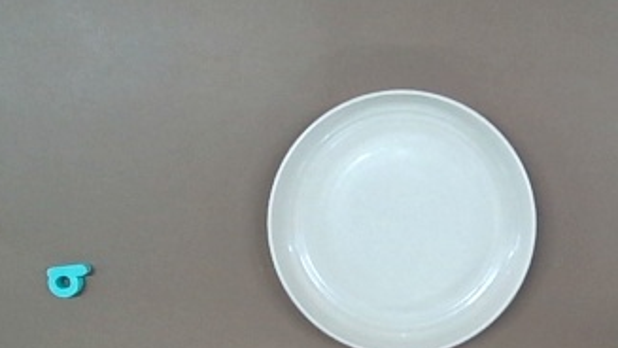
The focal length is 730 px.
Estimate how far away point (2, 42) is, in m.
0.55
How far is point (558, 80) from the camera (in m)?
0.55
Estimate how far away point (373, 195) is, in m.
0.56
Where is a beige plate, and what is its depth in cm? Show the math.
Location: (401, 224)
Edge pixels: (267, 224), (537, 224)
Apparent size = 537 − 267 = 270 px
Physical size ≈ 20.1 cm
Depth = focal length × physical size ÷ apparent size = 730 × 20.1 ÷ 270 = 54.3 cm
